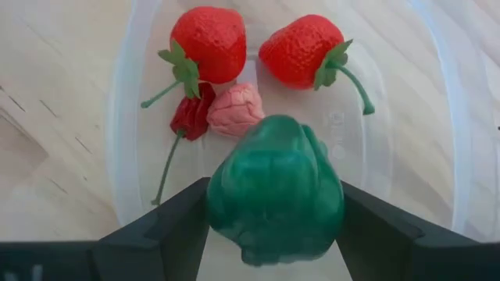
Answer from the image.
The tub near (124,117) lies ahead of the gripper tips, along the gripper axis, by 1.6 in.
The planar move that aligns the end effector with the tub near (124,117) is 3.1 in left and 0.7 in up.
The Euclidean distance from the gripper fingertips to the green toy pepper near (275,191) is 1.5 in.
